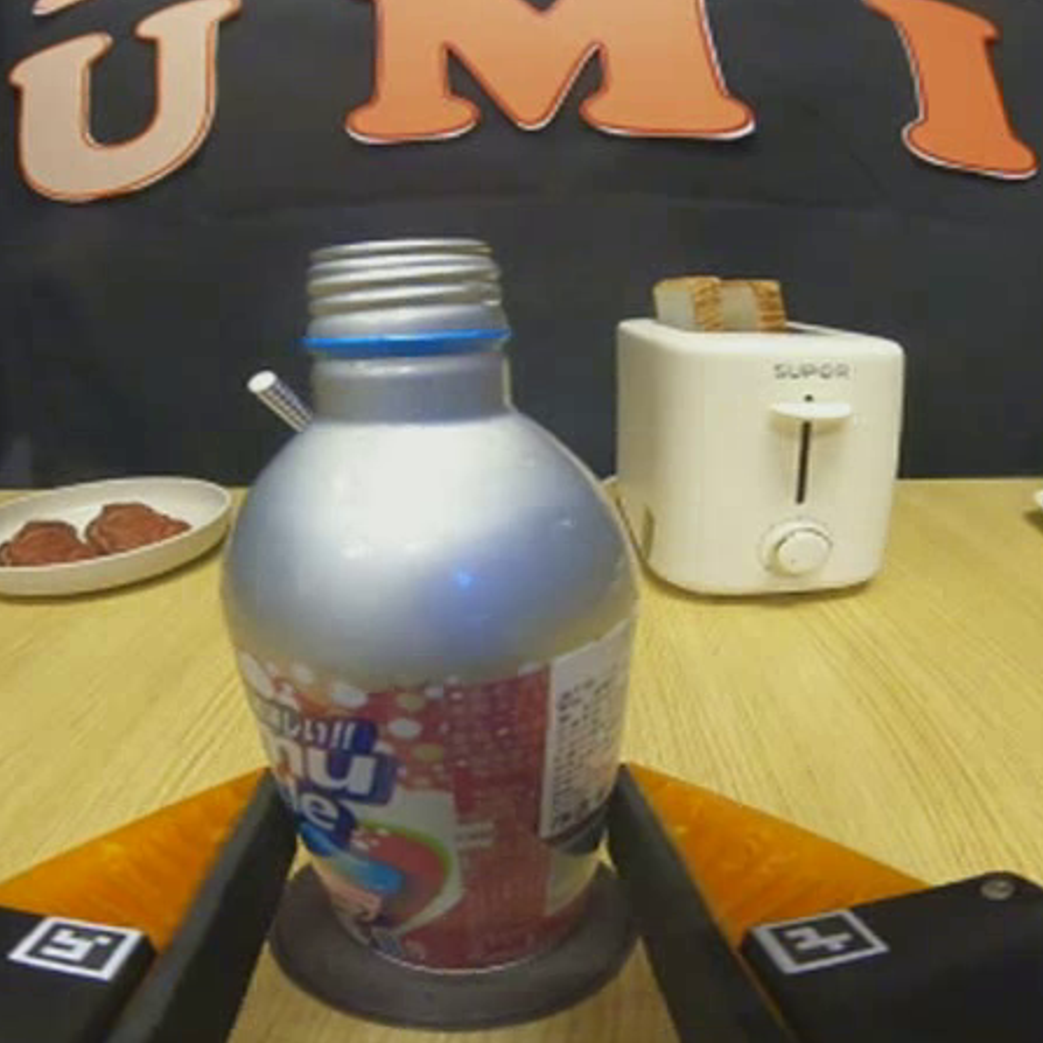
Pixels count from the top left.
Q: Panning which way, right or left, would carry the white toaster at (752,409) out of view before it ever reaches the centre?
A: left
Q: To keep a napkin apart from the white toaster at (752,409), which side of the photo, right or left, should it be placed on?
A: left
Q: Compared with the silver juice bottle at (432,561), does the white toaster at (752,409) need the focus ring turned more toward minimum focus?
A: no
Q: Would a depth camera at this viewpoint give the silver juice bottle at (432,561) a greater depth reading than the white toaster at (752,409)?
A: no
